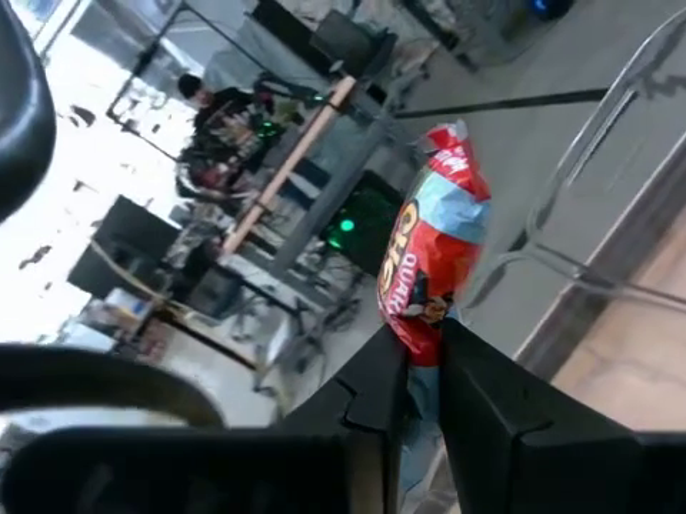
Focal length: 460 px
Query: Which sits closer to the camera, the red bar near (429,264) or the spot at (345,247), in this frame?
Result: the red bar near (429,264)
Query: How far is it from the spot at (519,173) over to the red bar near (429,264), in metres?
Result: roughly 2.26 m
Query: Between the spot at (369,183) and the spot at (92,102), which is further from where the shot was taken?
Result: the spot at (92,102)
Query: Taking depth into account, what's the distance between the spot at (312,152) and the spot at (92,102), in metres?
Result: roughly 1.63 m
